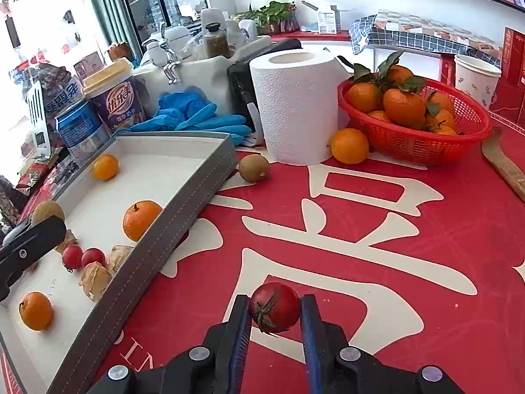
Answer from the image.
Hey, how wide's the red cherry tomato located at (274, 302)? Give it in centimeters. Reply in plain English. The physical width of the red cherry tomato located at (274, 302) comes out to 2.1cm.
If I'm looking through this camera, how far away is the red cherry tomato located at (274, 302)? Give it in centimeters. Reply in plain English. The distance between the lens and the red cherry tomato located at (274, 302) is 10.4cm.
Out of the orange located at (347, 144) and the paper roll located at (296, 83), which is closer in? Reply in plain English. For the orange located at (347, 144) versus the paper roll located at (296, 83), closer to the camera is the paper roll.
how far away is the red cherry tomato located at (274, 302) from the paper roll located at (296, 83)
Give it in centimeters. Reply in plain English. The distance of the paper roll located at (296, 83) from the red cherry tomato located at (274, 302) is about 17.1cm.
